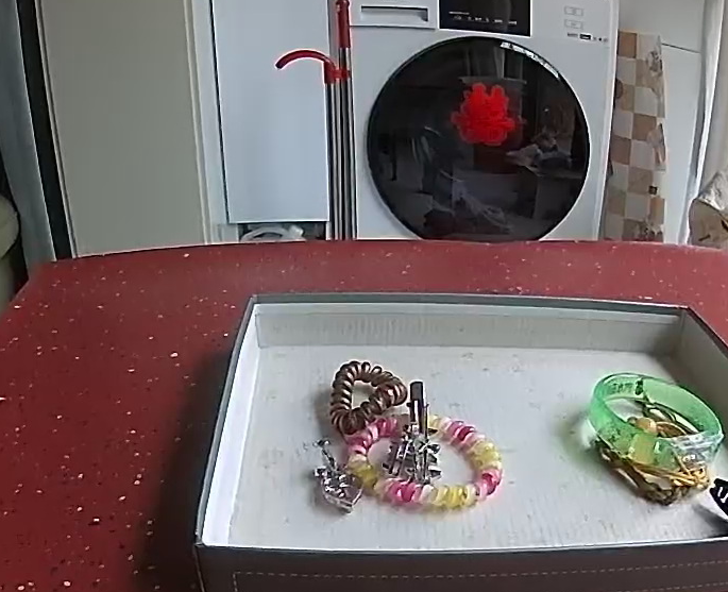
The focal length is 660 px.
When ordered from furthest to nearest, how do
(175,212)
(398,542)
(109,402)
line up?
(175,212) → (109,402) → (398,542)

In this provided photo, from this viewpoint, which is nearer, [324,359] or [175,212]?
[324,359]

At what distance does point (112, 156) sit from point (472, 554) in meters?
1.048

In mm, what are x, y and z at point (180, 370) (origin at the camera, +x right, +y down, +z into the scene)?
(-110, 43, 382)

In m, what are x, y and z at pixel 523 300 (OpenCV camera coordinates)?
(0.100, 0.000, 0.405)

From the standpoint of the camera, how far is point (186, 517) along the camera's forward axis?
0.875ft

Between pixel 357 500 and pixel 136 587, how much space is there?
101 millimetres

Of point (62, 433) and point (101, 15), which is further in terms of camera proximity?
point (101, 15)

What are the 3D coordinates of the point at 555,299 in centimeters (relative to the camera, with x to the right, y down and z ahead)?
(12.1, -0.2, 40.5)

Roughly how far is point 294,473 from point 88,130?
963 mm

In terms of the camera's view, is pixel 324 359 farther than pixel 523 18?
No

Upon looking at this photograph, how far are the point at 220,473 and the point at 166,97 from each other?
3.058ft

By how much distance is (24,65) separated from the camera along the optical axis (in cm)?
100.4

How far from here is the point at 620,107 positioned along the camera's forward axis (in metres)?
1.434

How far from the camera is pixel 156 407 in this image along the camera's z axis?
13.62 inches

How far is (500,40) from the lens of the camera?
51.36 inches

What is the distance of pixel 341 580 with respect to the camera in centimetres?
21.1

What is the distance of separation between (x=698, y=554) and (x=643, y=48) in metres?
1.465

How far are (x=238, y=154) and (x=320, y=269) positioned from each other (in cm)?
96.2

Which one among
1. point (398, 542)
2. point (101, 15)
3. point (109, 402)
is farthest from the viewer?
point (101, 15)

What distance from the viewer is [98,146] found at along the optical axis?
3.513 ft

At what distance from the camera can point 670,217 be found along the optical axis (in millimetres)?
1617

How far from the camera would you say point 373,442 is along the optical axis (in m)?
0.307
